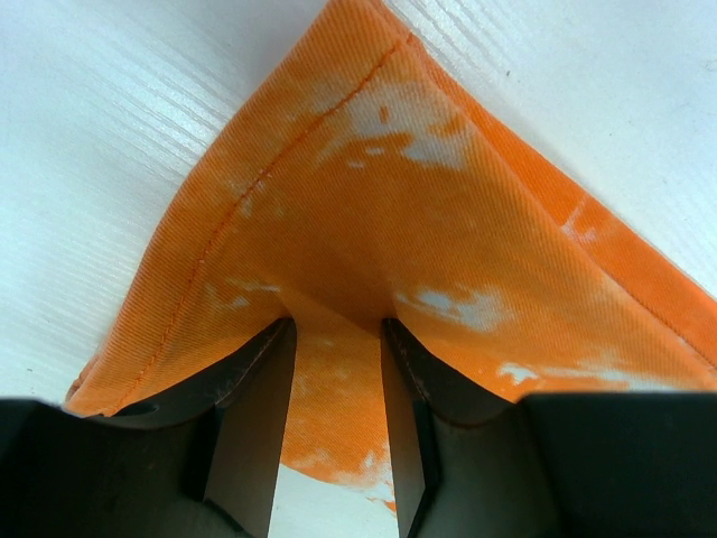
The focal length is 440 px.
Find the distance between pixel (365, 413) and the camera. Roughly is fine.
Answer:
17 centimeters, roughly.
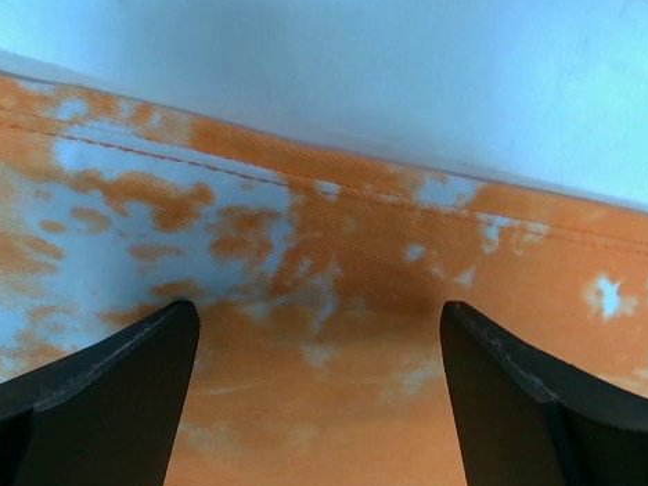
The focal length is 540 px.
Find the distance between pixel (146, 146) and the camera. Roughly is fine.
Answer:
13 centimeters, roughly.
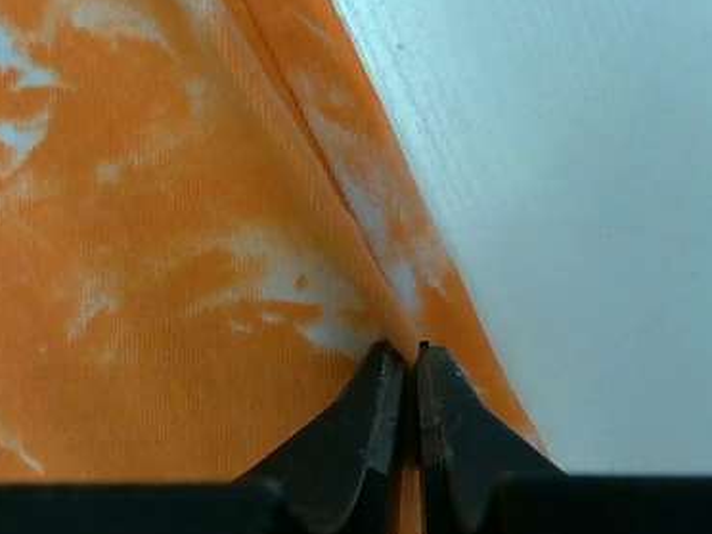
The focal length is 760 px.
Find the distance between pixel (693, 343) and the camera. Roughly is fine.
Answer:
20 centimeters, roughly.
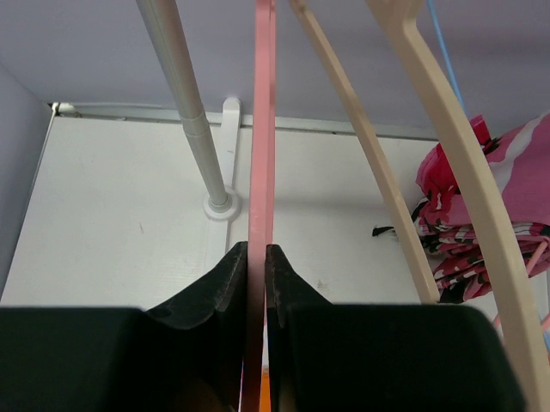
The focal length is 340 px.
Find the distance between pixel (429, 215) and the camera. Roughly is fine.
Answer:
44 centimeters, roughly.
